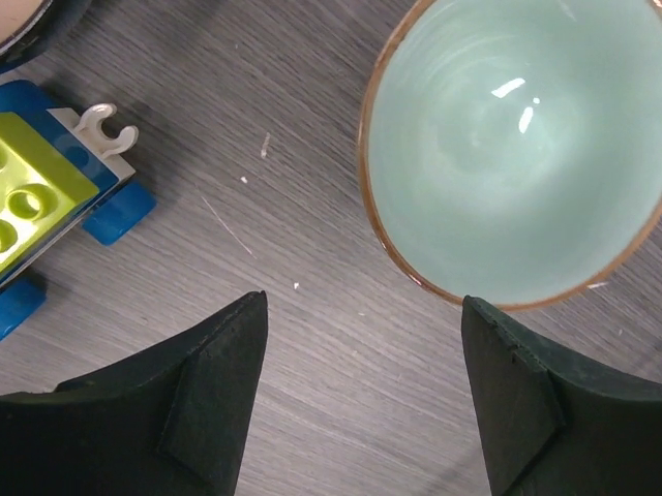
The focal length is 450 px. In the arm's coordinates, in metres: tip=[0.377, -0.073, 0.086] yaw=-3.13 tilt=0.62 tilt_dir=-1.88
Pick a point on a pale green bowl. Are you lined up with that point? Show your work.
Pale green bowl: at (527, 145)
Where the gripper would land if lowered vertically: (333, 248)
Gap right in the image ≈ 0.078 m
Gap up in the image ≈ 0.048 m
Image right, in the arm's axes = (cos(yaw), sin(yaw)) = (cos(-3.13), sin(-3.13)) = (-1.000, -0.012)
Image up, in the arm's axes = (-sin(yaw), cos(yaw)) = (0.012, -1.000)
Move = gap right × image right + gap up × image up = 0.078 × (-1.000, -0.012) + 0.048 × (0.012, -1.000) = (-0.077, -0.049) m
Goal = tip + move = (0.377, -0.073) + (-0.077, -0.049) = (0.300, -0.122) m
Distance to move = √((-0.077)² + (-0.049)²) = 0.091 m
Lined up (within 0.02 m)? 0.091 ≥ 0.02, so no
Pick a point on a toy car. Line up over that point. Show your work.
Toy car: at (4, 206)
Where the gripper would land if lowered vertically: (333, 248)
Gap right in the image ≈ -0.100 m
Gap up in the image ≈ 0.037 m
Image right, in the arm's axes = (cos(yaw), sin(yaw)) = (cos(-3.13), sin(-3.13)) = (-1.000, -0.012)
Image up, in the arm's axes = (-sin(yaw), cos(yaw)) = (0.012, -1.000)
Move = gap right × image right + gap up × image up = -0.100 × (-1.000, -0.012) + 0.037 × (0.012, -1.000) = (0.100, -0.036) m
Goal = tip + move = (0.377, -0.073) + (0.100, -0.036) = (0.477, -0.109) m
Distance to move = √(0.100² + (-0.036)²) = 0.106 m
Lined up already (within 0.02 m)? 0.106 ≥ 0.02, so no
